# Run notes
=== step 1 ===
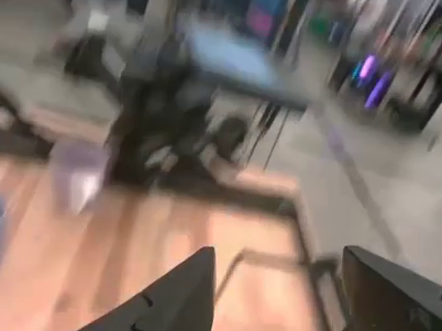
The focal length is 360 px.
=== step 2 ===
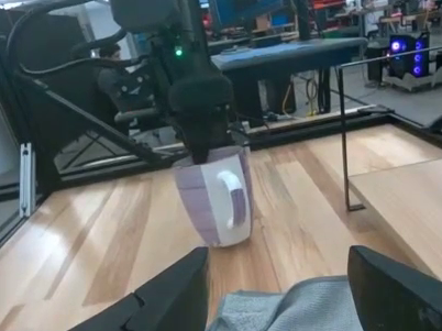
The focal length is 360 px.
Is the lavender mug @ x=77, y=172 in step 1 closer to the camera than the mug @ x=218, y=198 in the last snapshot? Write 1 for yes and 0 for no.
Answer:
0
